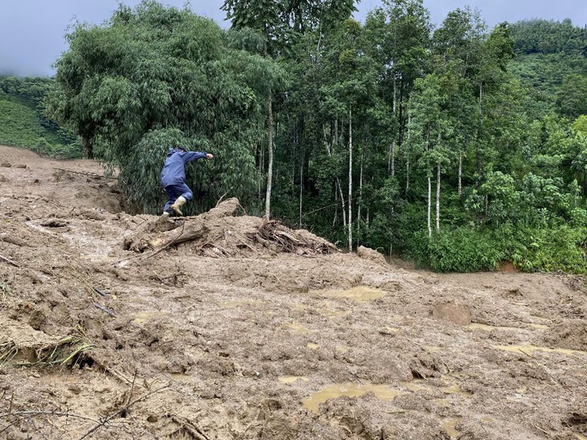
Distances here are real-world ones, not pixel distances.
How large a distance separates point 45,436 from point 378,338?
3.13m

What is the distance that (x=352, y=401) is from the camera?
11.4ft

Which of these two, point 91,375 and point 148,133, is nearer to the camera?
point 91,375

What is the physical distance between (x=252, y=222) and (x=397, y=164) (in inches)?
449

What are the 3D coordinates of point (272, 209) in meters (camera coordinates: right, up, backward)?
(-0.82, 0.41, -20.03)

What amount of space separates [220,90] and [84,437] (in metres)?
13.4

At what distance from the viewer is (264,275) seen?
7.08 meters

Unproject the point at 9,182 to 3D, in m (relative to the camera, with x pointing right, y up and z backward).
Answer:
(-7.54, 1.00, -14.20)

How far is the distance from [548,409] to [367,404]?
4.12ft

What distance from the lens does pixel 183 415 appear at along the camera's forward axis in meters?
3.00

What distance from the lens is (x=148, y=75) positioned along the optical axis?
14038 millimetres

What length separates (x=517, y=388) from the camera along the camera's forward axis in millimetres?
3906

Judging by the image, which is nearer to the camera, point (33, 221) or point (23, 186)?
point (33, 221)

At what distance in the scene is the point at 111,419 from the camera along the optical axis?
8.85ft

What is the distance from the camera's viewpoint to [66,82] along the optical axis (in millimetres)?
15231

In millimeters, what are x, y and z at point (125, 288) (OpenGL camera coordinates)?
(-1907, -775, -5986)

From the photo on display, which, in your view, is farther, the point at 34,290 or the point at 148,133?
the point at 148,133

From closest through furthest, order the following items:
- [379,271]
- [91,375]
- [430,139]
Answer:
[91,375], [379,271], [430,139]

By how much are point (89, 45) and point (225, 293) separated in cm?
1070

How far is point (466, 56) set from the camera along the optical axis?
57.8ft

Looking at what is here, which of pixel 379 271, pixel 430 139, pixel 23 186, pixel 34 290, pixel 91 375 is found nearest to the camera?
pixel 91 375

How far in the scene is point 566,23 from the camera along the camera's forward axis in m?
62.3

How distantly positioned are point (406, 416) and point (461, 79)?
15908 millimetres
